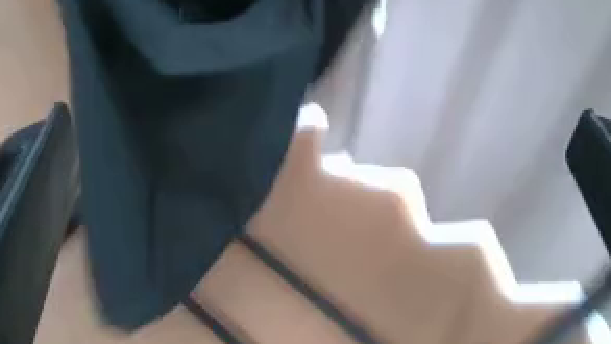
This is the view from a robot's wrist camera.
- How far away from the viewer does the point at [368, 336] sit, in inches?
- 49.1 inches.
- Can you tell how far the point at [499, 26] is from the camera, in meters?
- 0.966 meters.
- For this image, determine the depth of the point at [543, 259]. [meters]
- 1.294 meters.
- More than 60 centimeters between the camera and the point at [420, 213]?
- Yes.
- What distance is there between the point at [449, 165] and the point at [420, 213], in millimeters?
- 160 millimeters.
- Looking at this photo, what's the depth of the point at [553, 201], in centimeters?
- 116.1 centimeters.
